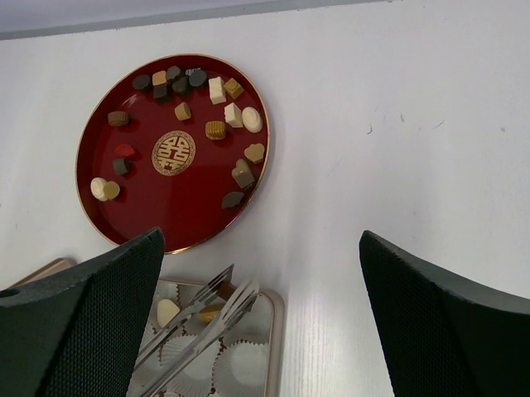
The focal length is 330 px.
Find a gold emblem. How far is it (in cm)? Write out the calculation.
Pixel: (174, 150)
Edge pixels: (156, 169), (190, 136)
Span in the image = sqrt((190 - 156)**2 + (169 - 136)**2) = 47 px
Physical span ~ 6.9 cm
Depth = focal length * physical span / span in the image = 330 * 6.9 / 47 = 48.4 cm
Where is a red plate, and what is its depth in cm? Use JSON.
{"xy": [180, 203], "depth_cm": 45.2}
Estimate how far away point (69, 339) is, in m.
0.079
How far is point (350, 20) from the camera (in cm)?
46.6
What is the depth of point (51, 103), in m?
0.567
